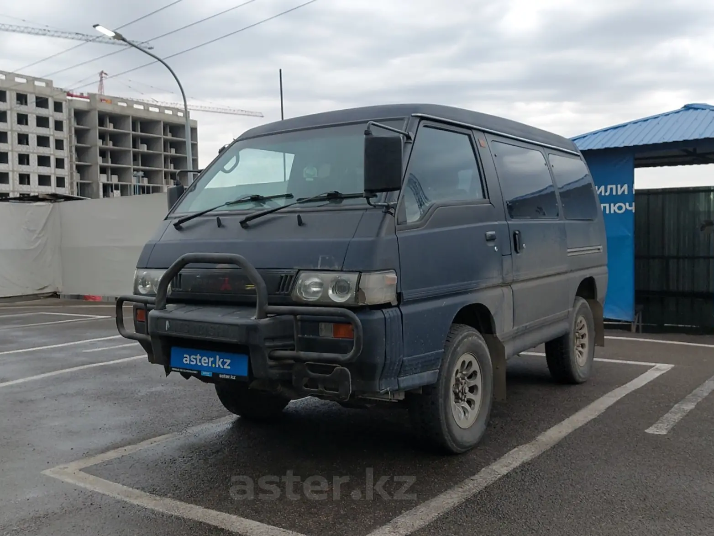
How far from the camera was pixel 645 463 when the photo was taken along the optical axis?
4512 mm

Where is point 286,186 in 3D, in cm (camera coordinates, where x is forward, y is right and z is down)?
(471, -47, -55)

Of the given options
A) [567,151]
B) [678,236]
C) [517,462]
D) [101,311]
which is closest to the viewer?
[517,462]

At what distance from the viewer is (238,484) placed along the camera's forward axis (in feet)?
13.5

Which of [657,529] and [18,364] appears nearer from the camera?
[657,529]

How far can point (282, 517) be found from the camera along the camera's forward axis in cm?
360

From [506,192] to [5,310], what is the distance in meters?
13.9

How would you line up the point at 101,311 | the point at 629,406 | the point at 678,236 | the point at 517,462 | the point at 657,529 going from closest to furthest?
the point at 657,529
the point at 517,462
the point at 629,406
the point at 678,236
the point at 101,311

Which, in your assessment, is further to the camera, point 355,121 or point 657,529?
point 355,121

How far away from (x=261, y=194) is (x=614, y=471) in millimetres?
2821

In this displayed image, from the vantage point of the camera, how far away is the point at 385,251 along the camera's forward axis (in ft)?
12.8

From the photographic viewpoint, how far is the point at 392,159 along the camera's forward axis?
158 inches

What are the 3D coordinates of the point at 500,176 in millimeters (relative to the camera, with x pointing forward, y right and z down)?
(5352, 1073, -690)

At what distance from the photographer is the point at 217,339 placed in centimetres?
393

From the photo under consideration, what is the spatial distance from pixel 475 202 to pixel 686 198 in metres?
7.99

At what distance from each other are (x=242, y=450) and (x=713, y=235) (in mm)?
9340

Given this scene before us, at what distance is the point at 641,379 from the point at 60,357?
6.80m

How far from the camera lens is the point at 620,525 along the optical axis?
3.53 m

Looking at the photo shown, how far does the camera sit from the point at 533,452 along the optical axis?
471cm

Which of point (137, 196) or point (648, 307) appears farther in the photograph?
point (137, 196)

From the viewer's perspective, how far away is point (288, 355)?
383 centimetres

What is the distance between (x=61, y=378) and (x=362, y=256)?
196 inches

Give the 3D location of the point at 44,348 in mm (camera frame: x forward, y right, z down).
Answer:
(9589, -4336, 1116)
